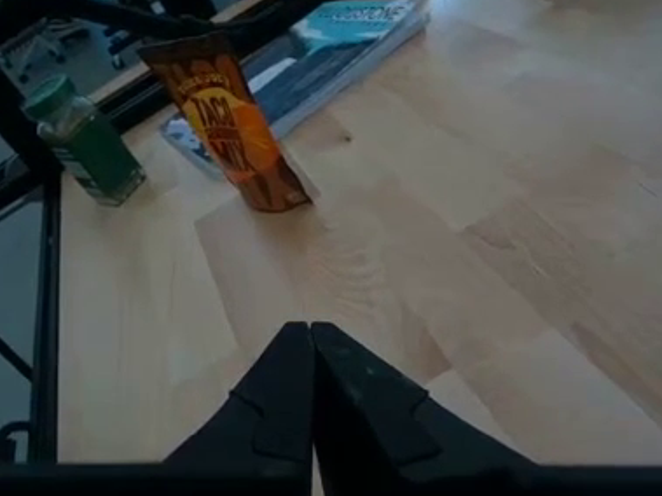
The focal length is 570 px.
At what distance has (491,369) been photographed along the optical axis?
9.64 inches

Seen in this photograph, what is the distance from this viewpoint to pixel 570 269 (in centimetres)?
26.5

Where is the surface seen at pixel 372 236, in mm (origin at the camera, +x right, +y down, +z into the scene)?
(22, -6, 328)

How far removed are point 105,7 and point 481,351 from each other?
18.47 inches

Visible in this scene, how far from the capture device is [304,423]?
6.6 centimetres

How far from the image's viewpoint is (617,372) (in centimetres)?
22.6

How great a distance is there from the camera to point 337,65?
470 millimetres

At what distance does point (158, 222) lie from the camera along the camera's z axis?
1.408ft

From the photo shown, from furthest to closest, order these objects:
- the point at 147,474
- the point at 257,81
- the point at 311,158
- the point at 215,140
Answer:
the point at 257,81
the point at 311,158
the point at 215,140
the point at 147,474

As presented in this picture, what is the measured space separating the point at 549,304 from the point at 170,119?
40.7 centimetres

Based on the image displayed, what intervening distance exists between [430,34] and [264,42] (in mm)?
197

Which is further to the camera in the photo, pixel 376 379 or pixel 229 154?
pixel 229 154

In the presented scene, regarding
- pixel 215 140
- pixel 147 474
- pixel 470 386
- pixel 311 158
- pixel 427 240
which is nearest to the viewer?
pixel 147 474

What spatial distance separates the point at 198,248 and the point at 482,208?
187mm

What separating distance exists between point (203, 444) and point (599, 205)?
267 mm

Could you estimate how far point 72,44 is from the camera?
4.644 meters

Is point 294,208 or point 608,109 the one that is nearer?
point 608,109

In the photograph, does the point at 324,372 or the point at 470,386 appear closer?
the point at 324,372

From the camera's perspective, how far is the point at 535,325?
251mm

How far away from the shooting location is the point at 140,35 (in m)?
0.542

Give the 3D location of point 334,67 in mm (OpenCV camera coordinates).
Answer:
(1, -148, 469)

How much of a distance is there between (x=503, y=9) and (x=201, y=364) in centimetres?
34.7

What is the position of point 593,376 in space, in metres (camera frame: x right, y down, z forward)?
(0.098, 0.049, 0.228)
